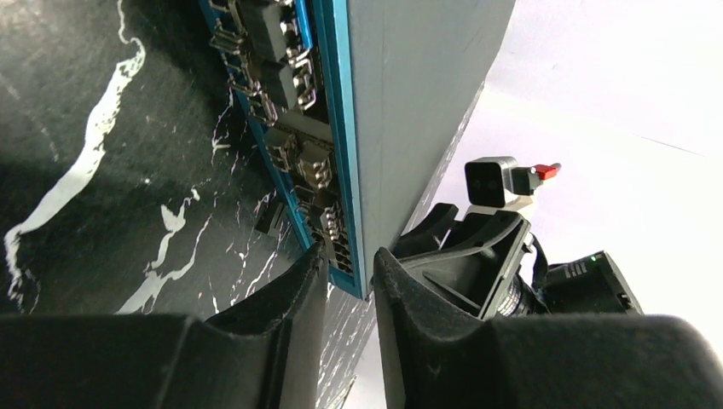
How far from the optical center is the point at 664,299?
67.6cm

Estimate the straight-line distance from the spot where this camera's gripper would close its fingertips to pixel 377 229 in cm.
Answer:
4.2

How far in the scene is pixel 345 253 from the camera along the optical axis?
189mm

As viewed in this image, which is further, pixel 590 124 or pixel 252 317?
pixel 590 124

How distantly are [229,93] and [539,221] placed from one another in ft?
2.502

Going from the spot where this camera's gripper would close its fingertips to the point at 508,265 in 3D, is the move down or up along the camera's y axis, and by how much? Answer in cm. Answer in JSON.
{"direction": "down", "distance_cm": 2.4}

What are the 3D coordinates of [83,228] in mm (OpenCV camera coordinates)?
(-67, 5, 89)

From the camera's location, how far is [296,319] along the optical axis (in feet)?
0.252

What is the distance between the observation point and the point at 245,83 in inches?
3.86

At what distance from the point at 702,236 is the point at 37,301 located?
94.0 centimetres

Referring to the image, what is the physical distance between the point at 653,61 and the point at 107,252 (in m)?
0.692

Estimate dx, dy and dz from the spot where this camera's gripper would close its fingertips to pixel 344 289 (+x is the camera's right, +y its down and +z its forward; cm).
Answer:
(-0.5, 3.8, 10.5)

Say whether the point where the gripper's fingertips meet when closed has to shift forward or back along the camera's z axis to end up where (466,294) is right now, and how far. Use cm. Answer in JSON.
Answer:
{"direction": "forward", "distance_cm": 11.7}

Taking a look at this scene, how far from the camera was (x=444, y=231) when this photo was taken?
0.315m

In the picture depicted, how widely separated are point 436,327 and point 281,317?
31 millimetres

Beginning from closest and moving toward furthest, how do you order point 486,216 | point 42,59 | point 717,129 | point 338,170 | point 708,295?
point 42,59
point 338,170
point 486,216
point 717,129
point 708,295

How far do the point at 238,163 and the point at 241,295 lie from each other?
0.075 meters

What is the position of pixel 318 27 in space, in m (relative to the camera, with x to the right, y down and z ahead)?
(-0.007, -0.037, 0.076)

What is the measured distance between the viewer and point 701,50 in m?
0.476

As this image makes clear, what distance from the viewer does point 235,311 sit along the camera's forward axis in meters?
0.080

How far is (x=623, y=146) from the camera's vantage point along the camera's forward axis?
0.728 meters

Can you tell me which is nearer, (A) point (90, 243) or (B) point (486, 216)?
(A) point (90, 243)

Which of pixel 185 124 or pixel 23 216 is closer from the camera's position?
pixel 23 216

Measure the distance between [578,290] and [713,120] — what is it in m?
0.517

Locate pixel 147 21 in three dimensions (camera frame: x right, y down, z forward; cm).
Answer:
(-4.7, -4.2, 8.3)

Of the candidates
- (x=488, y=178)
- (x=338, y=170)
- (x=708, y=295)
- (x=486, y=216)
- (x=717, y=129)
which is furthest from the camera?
(x=708, y=295)

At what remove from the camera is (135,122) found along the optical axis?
9.0 cm
